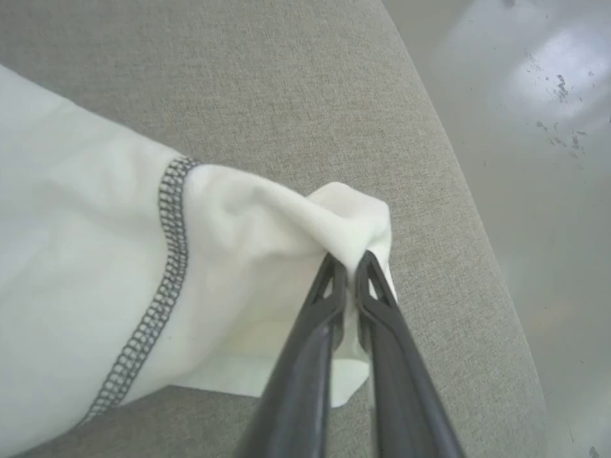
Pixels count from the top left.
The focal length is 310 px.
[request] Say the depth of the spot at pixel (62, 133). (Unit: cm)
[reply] ~15.3 centimeters.
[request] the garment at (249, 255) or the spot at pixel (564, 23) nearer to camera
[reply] The garment at (249, 255).
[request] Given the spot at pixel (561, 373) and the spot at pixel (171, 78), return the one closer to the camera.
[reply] The spot at pixel (171, 78).
